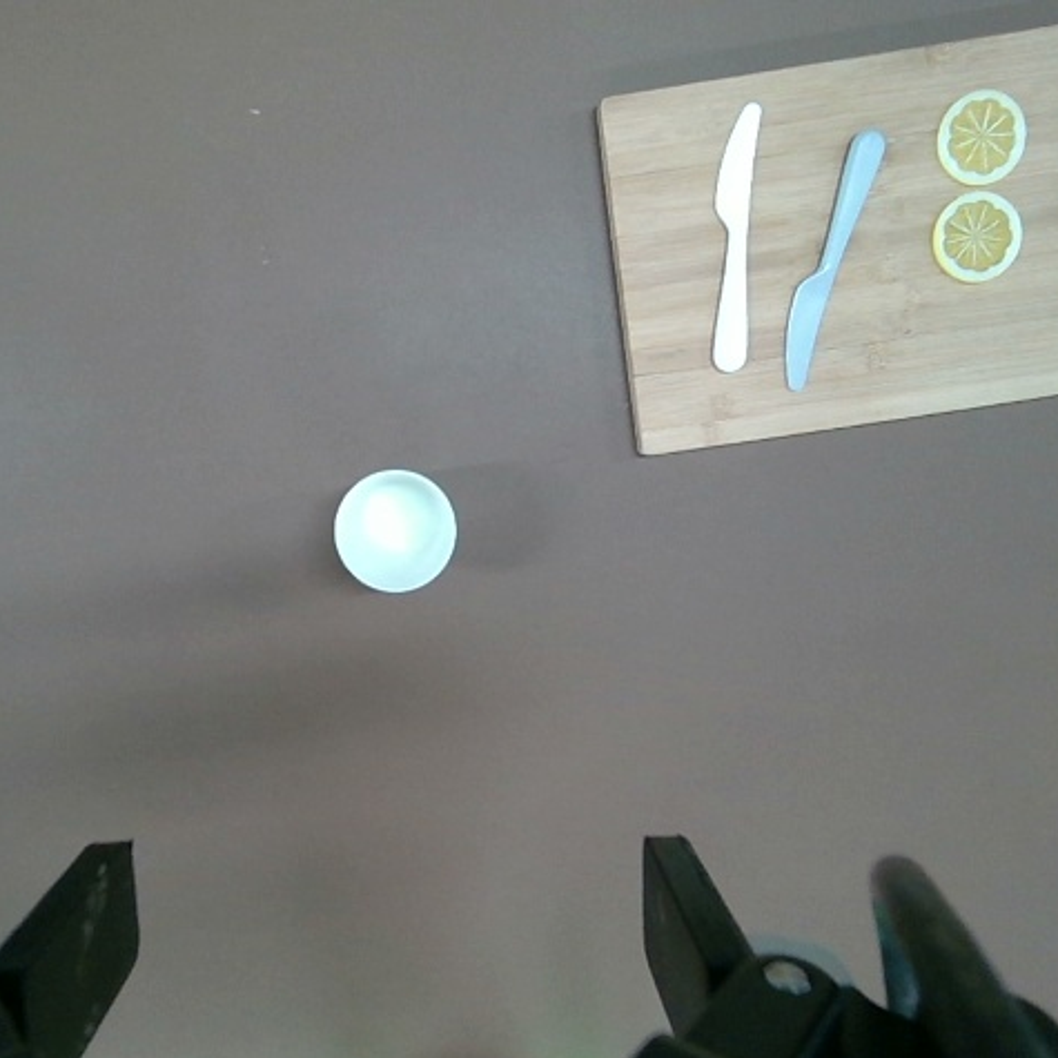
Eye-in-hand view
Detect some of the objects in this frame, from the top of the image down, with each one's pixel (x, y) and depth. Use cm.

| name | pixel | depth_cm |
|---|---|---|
| lemon slice | [983, 134] | 56.6 |
| light blue knife | [865, 157] | 56.2 |
| white knife | [733, 188] | 56.8 |
| lemon slice | [978, 234] | 57.5 |
| white cup | [395, 531] | 56.7 |

